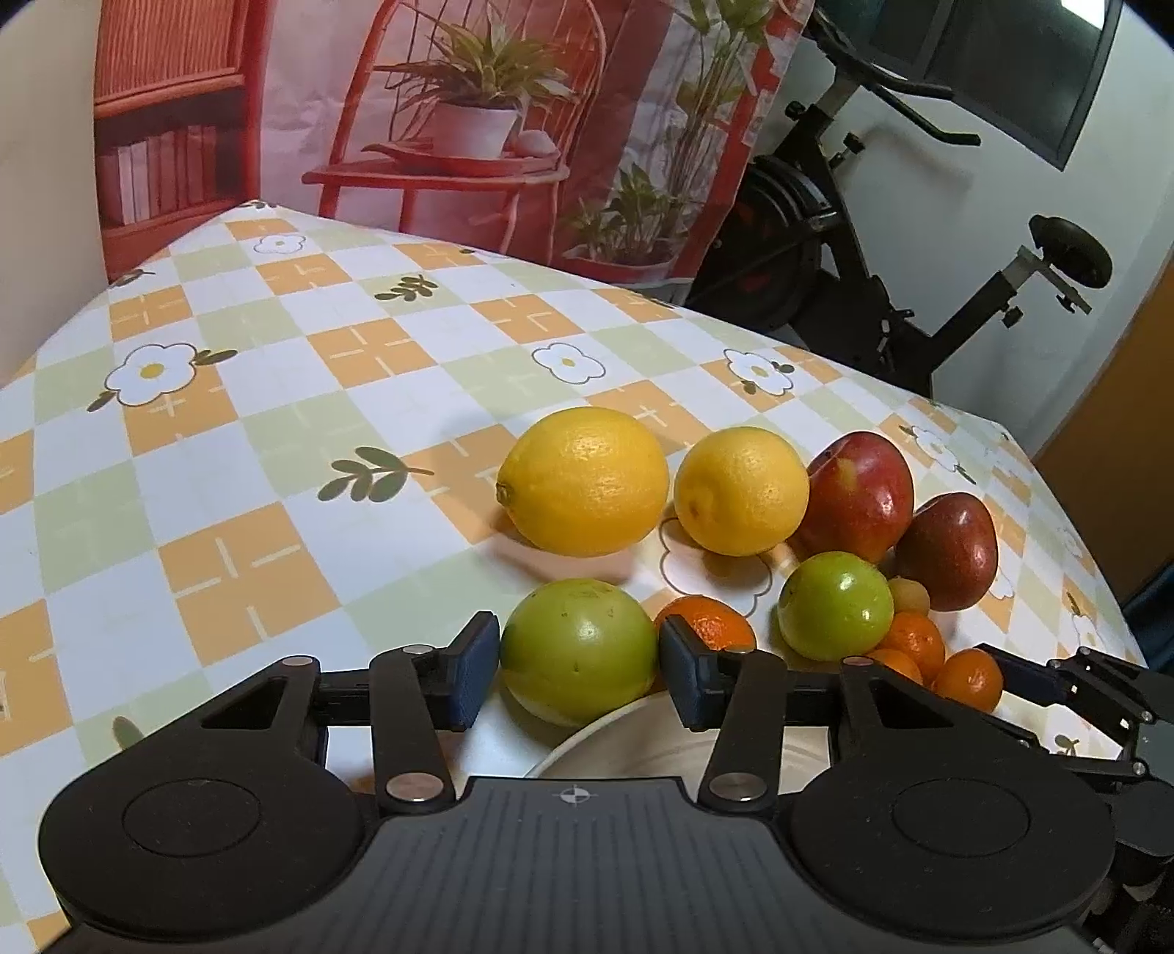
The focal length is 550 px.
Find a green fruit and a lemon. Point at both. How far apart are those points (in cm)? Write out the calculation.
Green fruit: pixel (577, 643), depth ≈ 13.9 cm
Lemon: pixel (585, 478), depth ≈ 18.5 cm
Gap across the image ≈ 4.4 cm
Depth gap = 18.5 - 13.9 = 4.6 cm
Total distance = √(gap across the image² + depth gap²) = √(4.4² + 4.6²) = 6.4 cm
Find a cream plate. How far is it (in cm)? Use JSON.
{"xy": [642, 740], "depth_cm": 14.7}
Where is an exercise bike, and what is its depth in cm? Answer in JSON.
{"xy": [760, 279], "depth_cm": 123.8}
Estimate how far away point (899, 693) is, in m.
0.079
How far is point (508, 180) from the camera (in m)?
0.764
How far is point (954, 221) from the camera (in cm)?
101.6
